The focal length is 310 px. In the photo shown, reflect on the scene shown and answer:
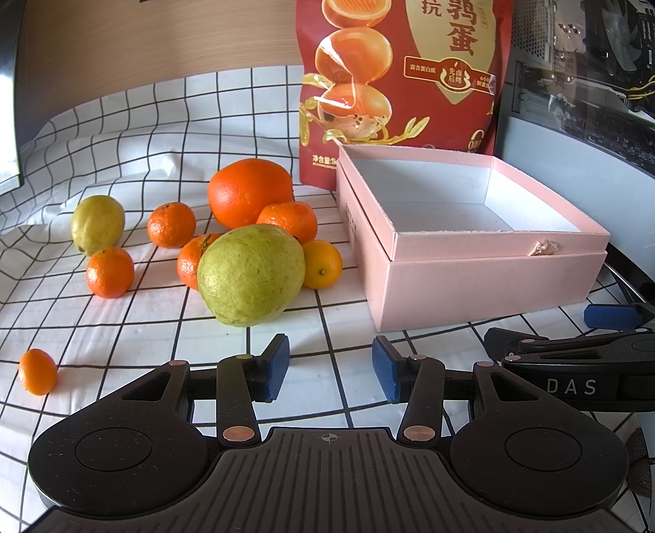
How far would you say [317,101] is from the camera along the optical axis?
32.1 centimetres

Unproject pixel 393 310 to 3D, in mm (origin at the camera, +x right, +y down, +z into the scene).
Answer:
(37, 23, 173)

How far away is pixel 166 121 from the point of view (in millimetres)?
354

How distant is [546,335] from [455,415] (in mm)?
107

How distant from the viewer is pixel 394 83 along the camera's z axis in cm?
28.4

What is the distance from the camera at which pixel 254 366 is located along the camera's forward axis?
0.102 m

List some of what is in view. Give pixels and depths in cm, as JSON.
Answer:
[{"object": "checked cloth", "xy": [122, 328], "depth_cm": 17.7}, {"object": "kumquat", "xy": [323, 264], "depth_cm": 20.4}, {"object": "orange", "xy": [249, 193], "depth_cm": 24.6}]

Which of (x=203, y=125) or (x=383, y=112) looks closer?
(x=383, y=112)

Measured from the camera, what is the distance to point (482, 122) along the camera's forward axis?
0.985 ft

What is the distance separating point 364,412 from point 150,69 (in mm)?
473

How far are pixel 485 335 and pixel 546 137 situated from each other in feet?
0.910

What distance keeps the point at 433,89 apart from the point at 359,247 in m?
0.214

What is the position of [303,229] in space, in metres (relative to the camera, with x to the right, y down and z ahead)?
(-0.019, -0.031, 0.233)

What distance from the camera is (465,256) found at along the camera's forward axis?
158 mm

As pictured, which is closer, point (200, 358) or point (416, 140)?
point (200, 358)

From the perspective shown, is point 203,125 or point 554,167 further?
point 203,125

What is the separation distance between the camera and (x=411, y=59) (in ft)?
0.877

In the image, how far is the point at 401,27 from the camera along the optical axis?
0.249 metres
